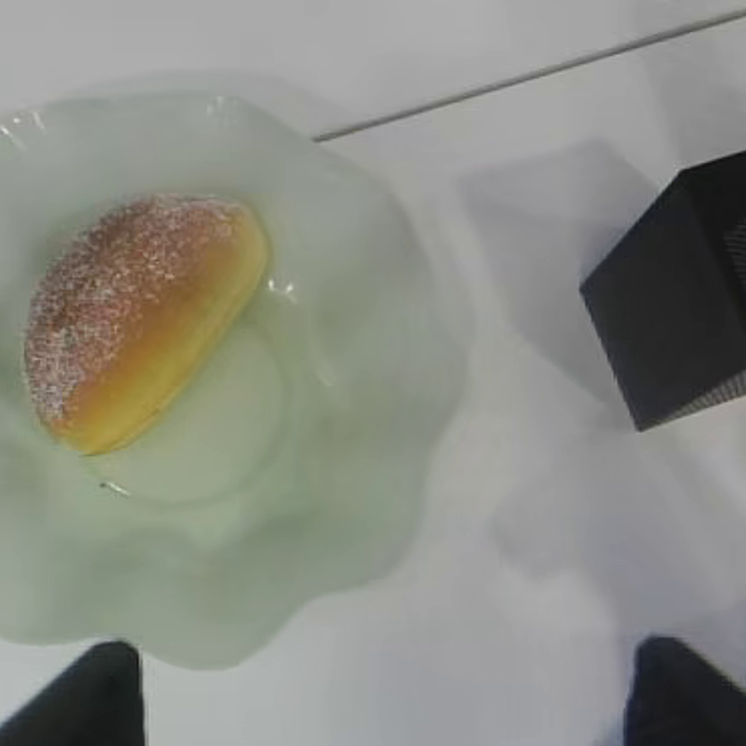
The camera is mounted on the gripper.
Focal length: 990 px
> How wide is the sugar-dusted golden bread roll at <147, 290> where the fingers would close on it? No need to be exact.
64 mm
> So how long's the sugar-dusted golden bread roll at <147, 290>? No need to be exact.
107 mm
> In this picture, how far from the camera is the plate at <272, 493>? No need to be exact.
408 mm
